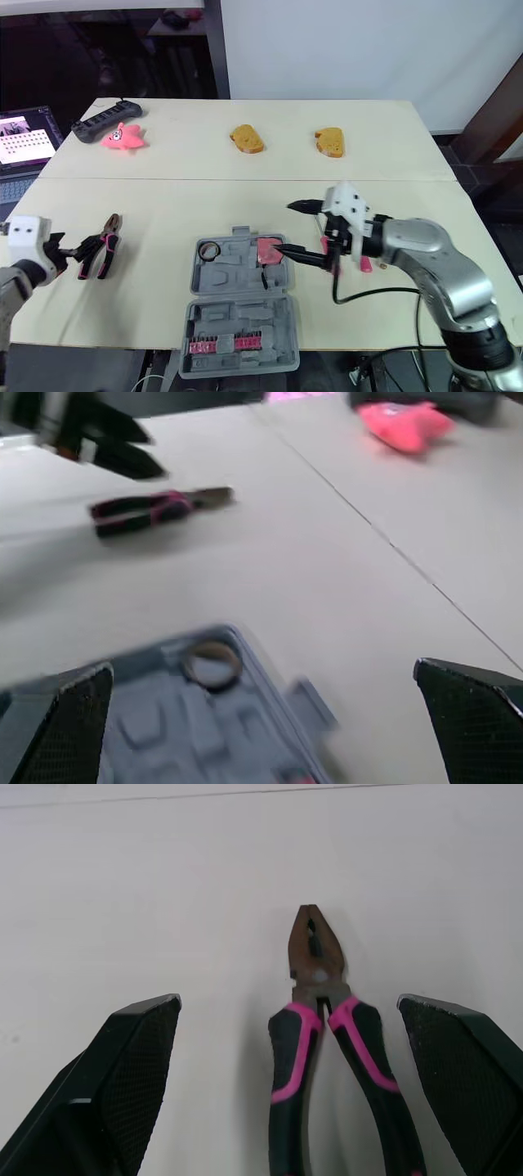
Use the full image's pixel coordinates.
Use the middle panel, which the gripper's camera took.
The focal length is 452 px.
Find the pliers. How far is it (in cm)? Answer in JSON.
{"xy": [158, 506], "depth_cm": 46.5}
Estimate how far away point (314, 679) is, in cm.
32.2
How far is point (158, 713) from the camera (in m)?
0.298
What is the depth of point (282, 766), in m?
0.266
